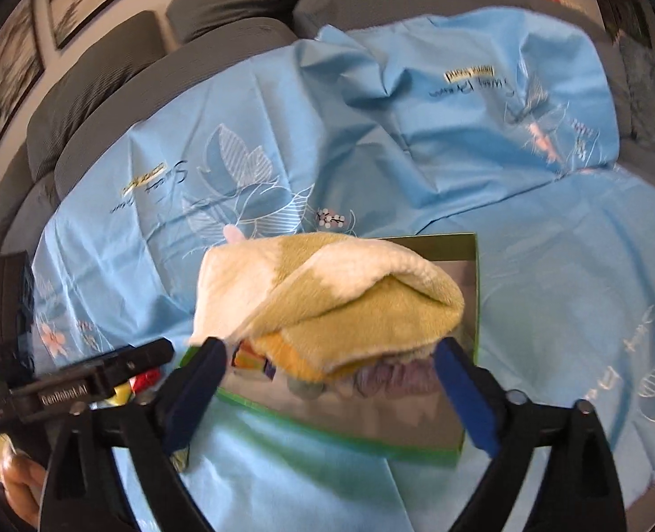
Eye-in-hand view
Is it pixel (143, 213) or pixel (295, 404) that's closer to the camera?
The nearer one is pixel (295, 404).
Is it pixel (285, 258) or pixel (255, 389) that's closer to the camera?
The nearer one is pixel (285, 258).
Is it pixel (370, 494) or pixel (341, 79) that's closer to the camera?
The nearer one is pixel (370, 494).
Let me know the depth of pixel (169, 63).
Maybe 38.7cm.
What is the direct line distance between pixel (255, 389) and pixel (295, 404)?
About 5.6cm.
